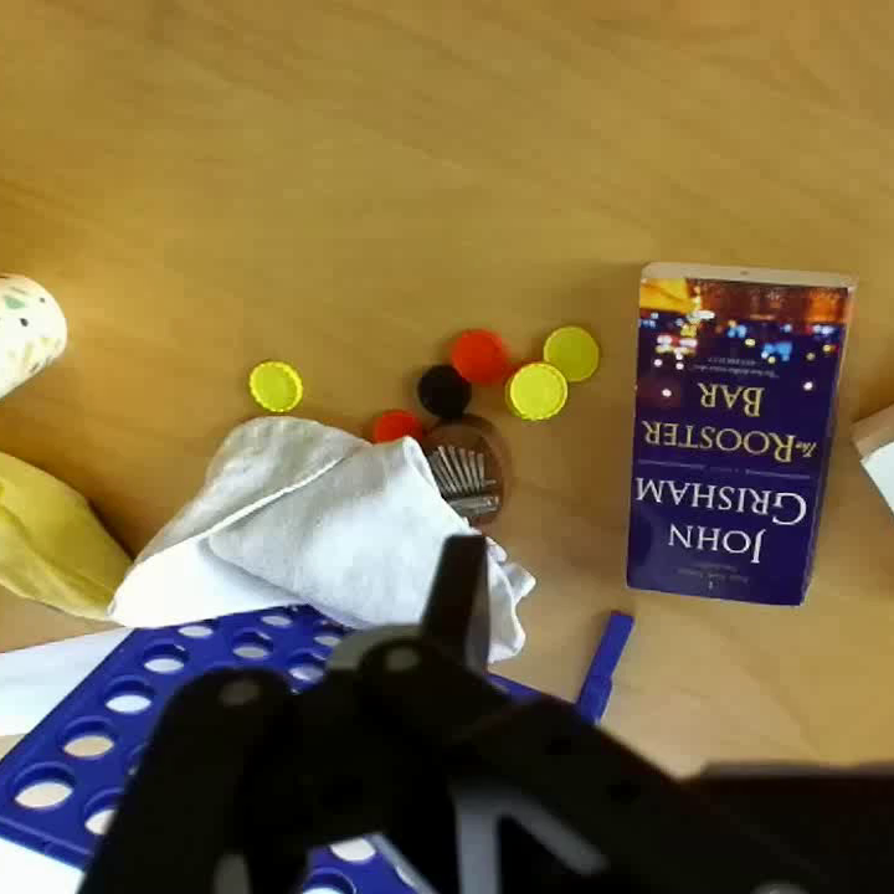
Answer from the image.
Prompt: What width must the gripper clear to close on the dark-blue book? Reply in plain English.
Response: Roughly 10.5 centimetres.

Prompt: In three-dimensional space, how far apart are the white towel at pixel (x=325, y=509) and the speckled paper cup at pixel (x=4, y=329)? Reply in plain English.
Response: About 21.6 centimetres, straight-line.

